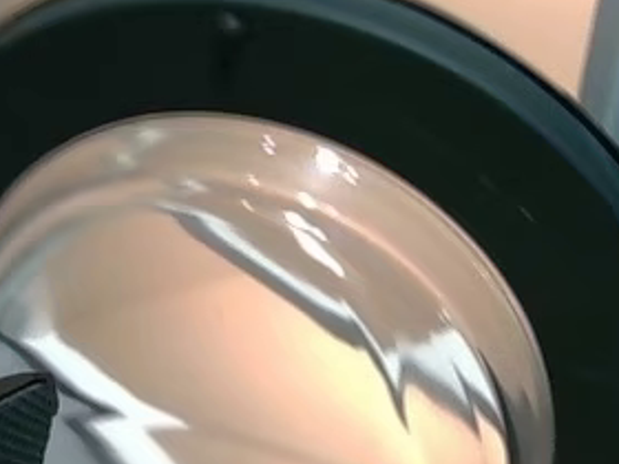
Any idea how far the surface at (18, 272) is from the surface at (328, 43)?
Looks like 15.6 centimetres.
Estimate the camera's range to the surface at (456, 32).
33.4 centimetres from the camera.
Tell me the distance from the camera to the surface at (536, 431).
Approximately 36.3 centimetres.
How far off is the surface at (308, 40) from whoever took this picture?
Roughly 32.9 centimetres.
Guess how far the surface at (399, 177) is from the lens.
Around 33.9 centimetres.
